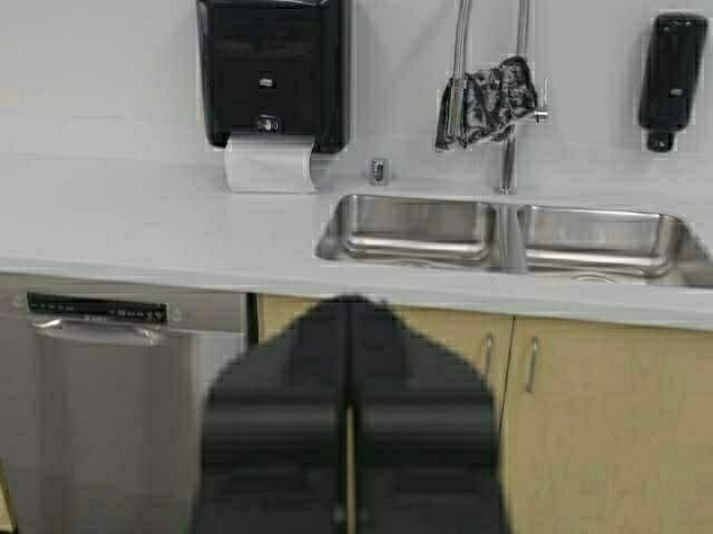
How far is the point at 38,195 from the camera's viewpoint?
1587 millimetres

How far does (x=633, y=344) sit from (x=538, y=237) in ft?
1.501

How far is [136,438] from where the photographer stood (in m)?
1.463

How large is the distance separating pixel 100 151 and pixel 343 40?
2.316 feet

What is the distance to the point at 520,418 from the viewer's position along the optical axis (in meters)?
1.303

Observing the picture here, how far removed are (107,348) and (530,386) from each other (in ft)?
2.538

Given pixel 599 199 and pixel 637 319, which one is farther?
pixel 599 199

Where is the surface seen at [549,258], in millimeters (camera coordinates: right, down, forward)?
(417, -67, 1606)

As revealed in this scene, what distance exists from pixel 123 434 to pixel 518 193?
98.1 cm

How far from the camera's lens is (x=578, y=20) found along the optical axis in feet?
4.981

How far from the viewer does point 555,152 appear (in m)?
1.640

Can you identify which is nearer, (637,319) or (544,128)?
(637,319)

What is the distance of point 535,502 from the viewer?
54.35 inches

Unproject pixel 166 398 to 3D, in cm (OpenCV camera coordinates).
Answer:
(-36.6, 21.0, 140.4)

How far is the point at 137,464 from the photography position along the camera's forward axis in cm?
149.5

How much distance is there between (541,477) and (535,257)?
490 mm

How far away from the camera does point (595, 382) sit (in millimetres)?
1245

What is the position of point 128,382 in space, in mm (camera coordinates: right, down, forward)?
(-437, 178, 1400)

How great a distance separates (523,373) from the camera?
1.259m

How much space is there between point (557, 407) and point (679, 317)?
0.259m

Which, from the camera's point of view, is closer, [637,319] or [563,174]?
[637,319]
